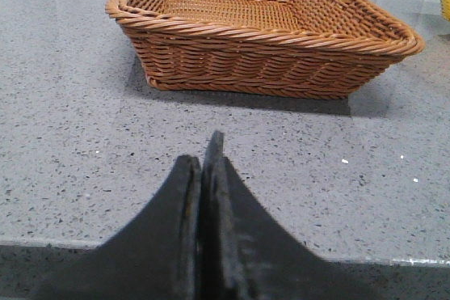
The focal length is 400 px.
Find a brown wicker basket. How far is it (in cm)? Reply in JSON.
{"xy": [254, 60], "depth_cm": 29.3}
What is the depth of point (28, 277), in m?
0.187
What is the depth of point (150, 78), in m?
0.323
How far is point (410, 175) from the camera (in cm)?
25.7
